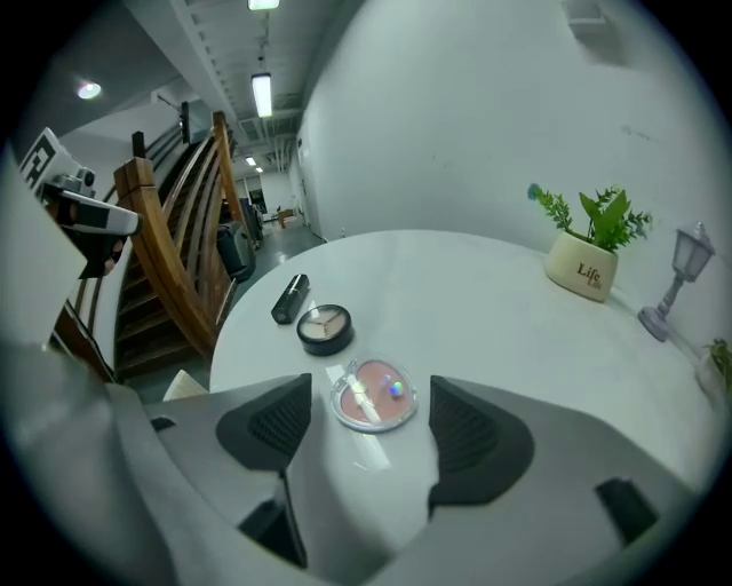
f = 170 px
Work out how far point 305,442 is from the camera's viewpoint. Roughly 0.084 metres
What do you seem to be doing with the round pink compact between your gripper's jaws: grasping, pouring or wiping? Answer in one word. Grasping
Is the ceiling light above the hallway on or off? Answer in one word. On
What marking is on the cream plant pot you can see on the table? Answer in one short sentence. The pot has the word "Life" written on it in dark letters.
In this image, is the pink case at 373,395 over 0.14 metres away from the camera? No
